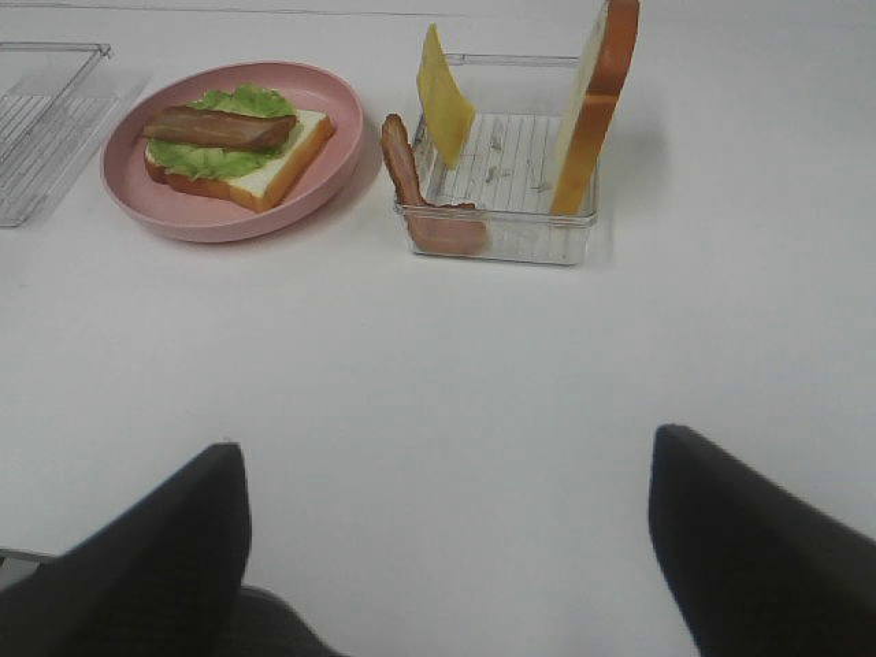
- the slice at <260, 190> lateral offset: left 12.2 cm
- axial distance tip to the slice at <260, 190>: 40.0 cm
